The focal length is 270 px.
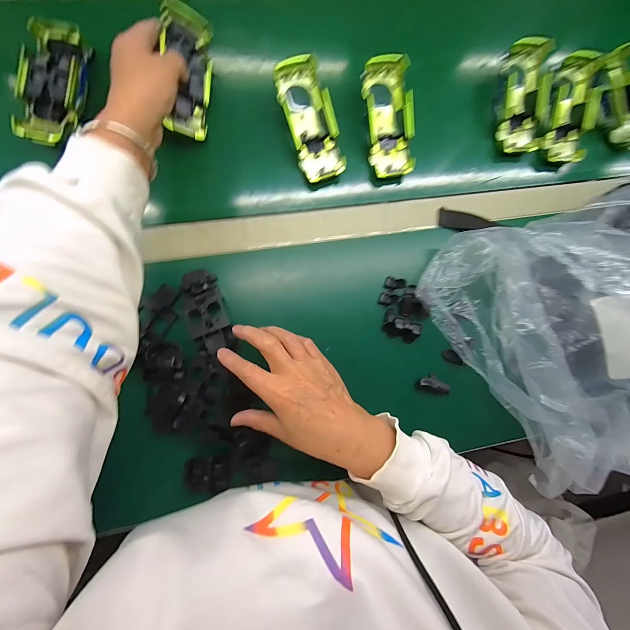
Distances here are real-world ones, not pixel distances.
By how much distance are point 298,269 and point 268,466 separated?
0.24 meters

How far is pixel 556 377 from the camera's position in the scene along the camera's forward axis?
0.31 metres

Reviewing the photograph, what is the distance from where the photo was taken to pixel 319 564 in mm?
197

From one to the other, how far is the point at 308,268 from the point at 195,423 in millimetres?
223

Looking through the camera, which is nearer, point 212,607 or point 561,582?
point 212,607

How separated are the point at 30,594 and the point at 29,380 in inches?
3.95

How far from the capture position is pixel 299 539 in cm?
21.0

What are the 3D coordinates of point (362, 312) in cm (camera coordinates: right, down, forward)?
(6.2, -0.4, 35.2)

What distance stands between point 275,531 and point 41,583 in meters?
0.14

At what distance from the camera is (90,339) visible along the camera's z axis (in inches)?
7.79

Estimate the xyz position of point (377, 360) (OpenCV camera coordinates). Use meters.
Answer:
(0.083, 0.061, 0.356)

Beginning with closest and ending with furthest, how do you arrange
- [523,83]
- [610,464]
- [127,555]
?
[127,555]
[610,464]
[523,83]

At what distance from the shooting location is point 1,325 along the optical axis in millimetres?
157

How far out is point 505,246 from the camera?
0.31 metres

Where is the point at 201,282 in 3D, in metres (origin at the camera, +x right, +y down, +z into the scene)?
(-0.133, -0.038, 0.316)

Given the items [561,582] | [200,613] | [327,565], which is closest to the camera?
[200,613]

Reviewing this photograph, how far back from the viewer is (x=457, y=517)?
0.823 feet

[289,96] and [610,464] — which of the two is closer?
[610,464]

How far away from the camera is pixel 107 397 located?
197 millimetres

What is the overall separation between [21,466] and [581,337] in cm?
50.3

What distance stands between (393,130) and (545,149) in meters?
0.23

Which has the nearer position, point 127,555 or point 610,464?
point 127,555

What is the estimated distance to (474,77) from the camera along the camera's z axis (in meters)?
0.40
